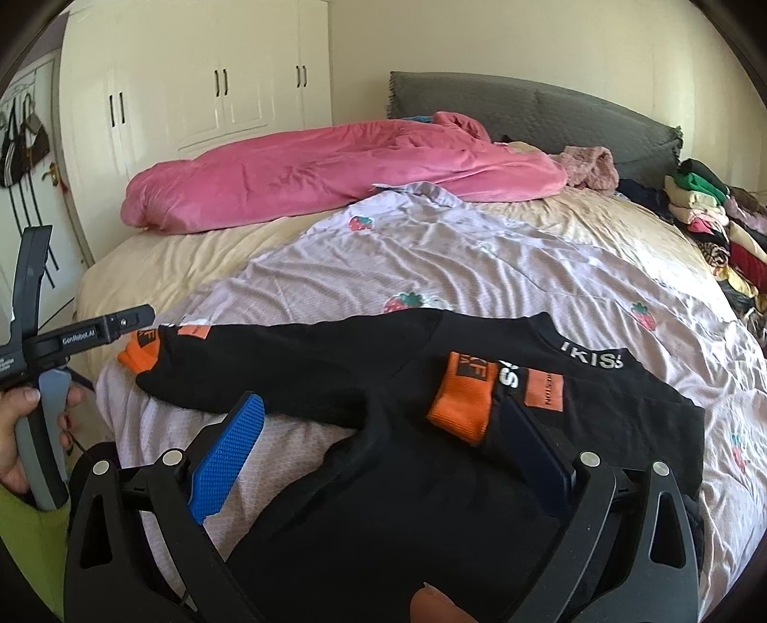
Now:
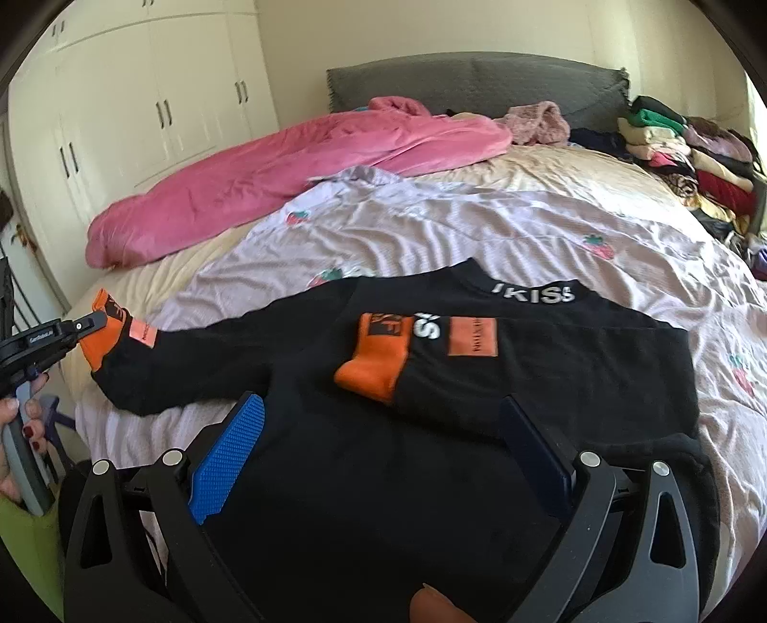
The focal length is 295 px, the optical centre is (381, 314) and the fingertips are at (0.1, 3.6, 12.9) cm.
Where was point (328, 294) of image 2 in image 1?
[412, 322]
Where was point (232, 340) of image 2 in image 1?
[304, 350]
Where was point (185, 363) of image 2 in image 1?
[247, 365]
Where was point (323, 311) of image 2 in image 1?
[408, 340]
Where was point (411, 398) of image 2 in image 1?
[495, 442]
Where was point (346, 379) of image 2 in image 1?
[441, 418]
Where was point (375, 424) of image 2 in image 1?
[457, 460]
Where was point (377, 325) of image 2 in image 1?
[465, 366]
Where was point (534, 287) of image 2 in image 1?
[593, 350]
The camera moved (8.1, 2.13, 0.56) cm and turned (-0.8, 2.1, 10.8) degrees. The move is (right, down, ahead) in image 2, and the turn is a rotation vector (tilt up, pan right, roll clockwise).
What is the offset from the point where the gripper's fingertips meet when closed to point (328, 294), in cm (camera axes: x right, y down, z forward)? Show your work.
In image 1: (412, 322)
Lens distortion: small
Corrected for the turn = (412, 322) rotated by (0.8, -2.1, -10.8) degrees = (402, 313)
Shift in x = 402 - 328 = 74 px
Pixels from centre = 402 - 381 = 21 px
Depth = (focal length * move right - pixels from centre * move ahead) / shift = (295 * 8.1 - 21 * 0.56) / 74 = (2389.5 - 11.76) / 74 = 2377.74 / 74 = 32.1 cm
Right of the camera = (x - centre x) * depth / focal length = (328 - 381) * 32.1 / 295 = -5.8 cm
Down from the camera = (y - centre y) * depth / focal length = (294 - 314) * 32.1 / 295 = -2.2 cm
Offset = (right, down, depth) - fingertips = (-5.8, -2.2, 32.1) - (0.1, 3.6, 12.9) = (-5.9, -5.8, 19.2) cm
Between the fingers? no
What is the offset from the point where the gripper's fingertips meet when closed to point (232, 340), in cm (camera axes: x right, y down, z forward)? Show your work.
In image 1: (304, 350)
Lens distortion: too large to triangulate
Depth: about 29.0 cm
Right of the camera: about -16.2 cm
Down from the camera: about 2.8 cm
Offset = (right, down, depth) - fingertips = (-16.2, 2.8, 29.0) - (0.1, 3.6, 12.9) = (-16.3, -0.8, 16.1) cm
Between the fingers? no
